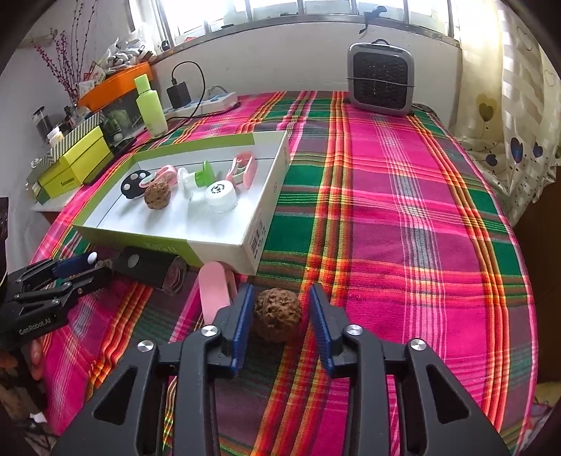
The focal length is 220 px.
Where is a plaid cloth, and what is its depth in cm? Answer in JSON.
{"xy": [386, 214], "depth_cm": 16.0}
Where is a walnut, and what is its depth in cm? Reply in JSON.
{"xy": [277, 310], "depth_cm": 10.4}
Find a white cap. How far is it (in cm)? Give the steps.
Pixel: (221, 195)
Opposite edges: (206, 201), (235, 192)
Apparent span = sqrt((235 - 206)^2 + (201 - 192)^2) = 30 px
Real span ≈ 2.6 cm
Distance = focal length * real span / apparent span = 220 * 2.6 / 30 = 19.1 cm
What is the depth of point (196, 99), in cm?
56.3
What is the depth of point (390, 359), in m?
0.063
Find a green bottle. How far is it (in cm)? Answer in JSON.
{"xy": [149, 103], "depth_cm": 32.8}
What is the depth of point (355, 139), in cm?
24.6
